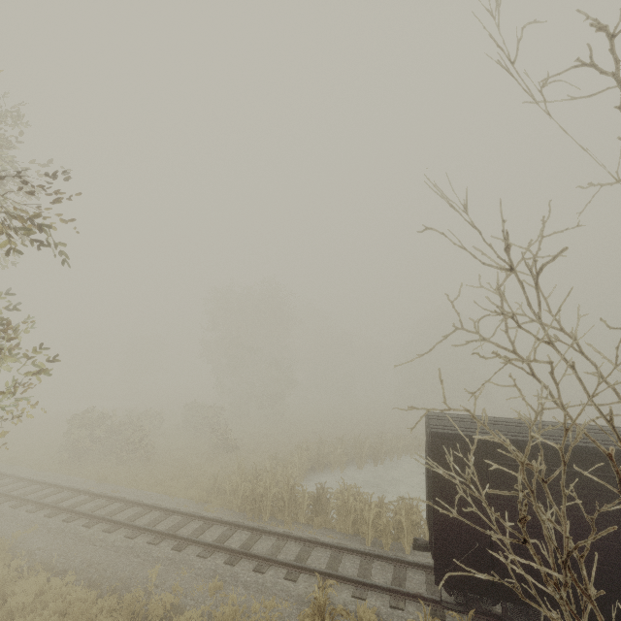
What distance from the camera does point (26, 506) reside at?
13.2 m

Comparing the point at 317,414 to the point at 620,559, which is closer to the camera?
the point at 620,559

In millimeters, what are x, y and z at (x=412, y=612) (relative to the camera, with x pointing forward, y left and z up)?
(8312, -2741, -8092)

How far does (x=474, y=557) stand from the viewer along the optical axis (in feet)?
25.0

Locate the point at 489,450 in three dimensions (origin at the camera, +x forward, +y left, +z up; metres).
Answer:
(7.94, -4.58, -3.59)

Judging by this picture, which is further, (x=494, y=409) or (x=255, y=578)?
(x=494, y=409)

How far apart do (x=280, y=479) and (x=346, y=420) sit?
25.2 meters

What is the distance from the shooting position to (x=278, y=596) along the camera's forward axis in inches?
349

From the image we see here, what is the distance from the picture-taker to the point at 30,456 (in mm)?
19938

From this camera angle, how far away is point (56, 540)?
11.1 m

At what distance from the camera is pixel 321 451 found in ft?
70.4

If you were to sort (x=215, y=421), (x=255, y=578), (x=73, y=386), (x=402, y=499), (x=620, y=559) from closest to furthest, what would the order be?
(x=402, y=499) → (x=620, y=559) → (x=255, y=578) → (x=215, y=421) → (x=73, y=386)

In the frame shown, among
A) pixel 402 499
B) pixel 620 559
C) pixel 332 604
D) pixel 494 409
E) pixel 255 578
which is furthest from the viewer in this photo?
pixel 494 409

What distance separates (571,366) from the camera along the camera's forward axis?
2.91 metres

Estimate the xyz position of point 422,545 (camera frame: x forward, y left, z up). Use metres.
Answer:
(9.25, -3.34, -7.01)

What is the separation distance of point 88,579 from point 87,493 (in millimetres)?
6119

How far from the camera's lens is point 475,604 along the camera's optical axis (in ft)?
25.8

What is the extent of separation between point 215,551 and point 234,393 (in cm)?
3315

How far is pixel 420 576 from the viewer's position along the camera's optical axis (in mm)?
9781

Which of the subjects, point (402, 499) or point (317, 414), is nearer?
point (402, 499)
